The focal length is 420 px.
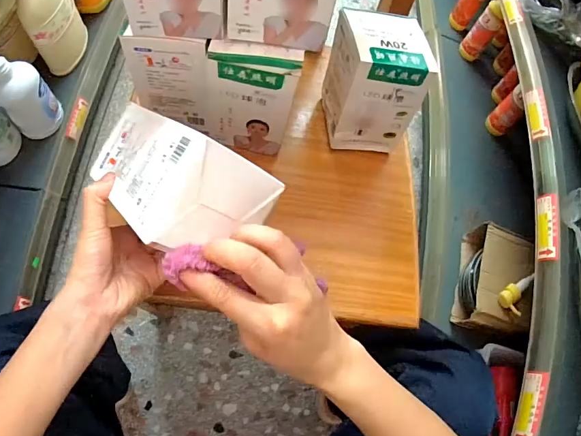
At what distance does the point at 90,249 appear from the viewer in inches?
11.71

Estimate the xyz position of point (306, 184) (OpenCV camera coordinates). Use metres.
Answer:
(0.020, -0.040, 0.491)

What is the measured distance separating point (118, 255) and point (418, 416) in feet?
0.974

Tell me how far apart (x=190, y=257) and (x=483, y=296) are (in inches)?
23.61

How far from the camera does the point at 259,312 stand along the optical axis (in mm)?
262

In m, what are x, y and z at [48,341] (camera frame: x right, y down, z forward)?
(-0.188, 0.093, 0.277)

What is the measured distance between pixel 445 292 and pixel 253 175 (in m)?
0.619

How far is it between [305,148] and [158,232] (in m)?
0.277

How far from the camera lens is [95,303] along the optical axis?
29.5 cm

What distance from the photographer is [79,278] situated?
28.9 centimetres

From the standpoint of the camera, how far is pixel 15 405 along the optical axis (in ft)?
0.835

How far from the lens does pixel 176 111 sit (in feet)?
1.477

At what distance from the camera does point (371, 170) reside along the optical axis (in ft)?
1.643

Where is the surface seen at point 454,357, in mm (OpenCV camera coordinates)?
(181, 136, 405)

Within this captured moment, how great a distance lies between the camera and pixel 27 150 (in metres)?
0.739

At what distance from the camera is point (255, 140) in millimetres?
460
